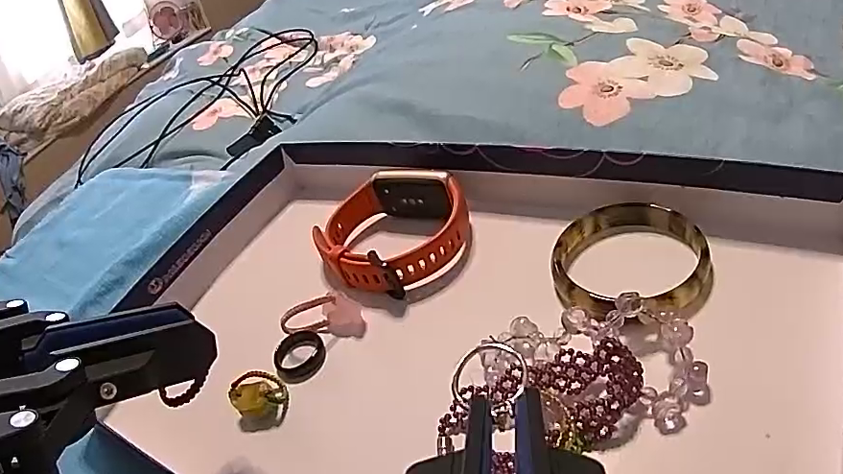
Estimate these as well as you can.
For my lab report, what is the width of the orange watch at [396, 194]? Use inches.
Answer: 2.6 inches
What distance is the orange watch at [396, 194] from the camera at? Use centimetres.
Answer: 27.3 centimetres
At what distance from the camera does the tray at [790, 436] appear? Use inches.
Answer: 6.3 inches
